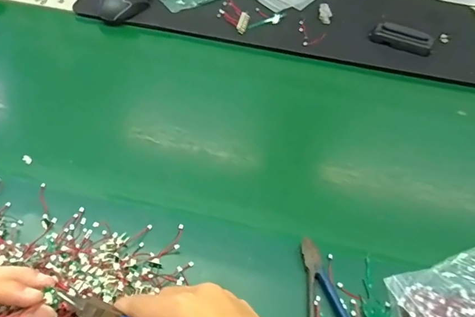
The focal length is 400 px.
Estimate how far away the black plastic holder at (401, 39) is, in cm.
73.7
